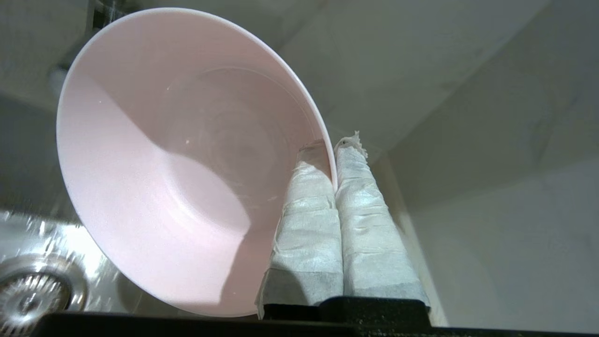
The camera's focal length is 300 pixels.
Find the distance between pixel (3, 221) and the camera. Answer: approximately 41cm
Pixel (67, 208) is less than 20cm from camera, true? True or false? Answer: false
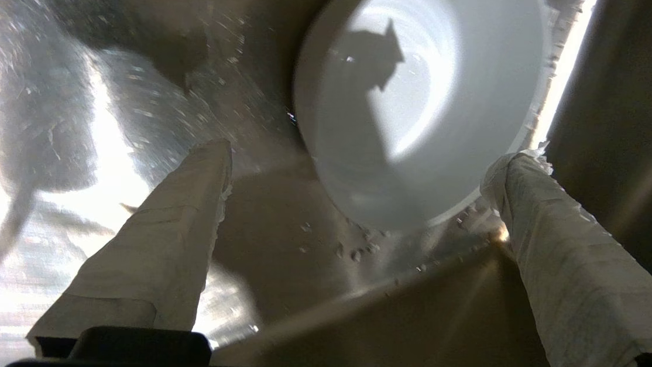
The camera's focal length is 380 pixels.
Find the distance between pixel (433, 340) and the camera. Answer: approximately 27cm
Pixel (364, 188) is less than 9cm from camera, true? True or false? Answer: false
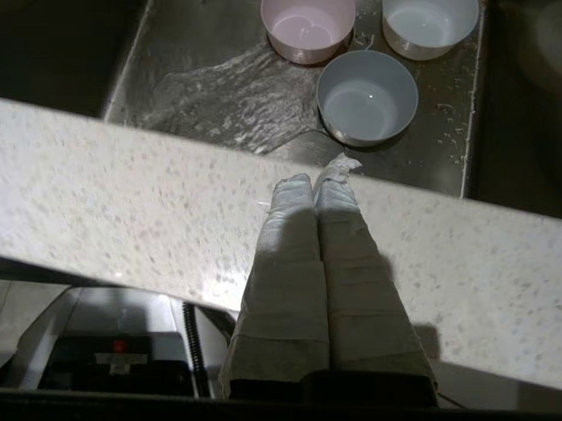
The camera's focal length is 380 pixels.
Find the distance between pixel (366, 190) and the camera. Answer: approximately 24cm
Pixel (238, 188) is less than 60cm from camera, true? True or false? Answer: true
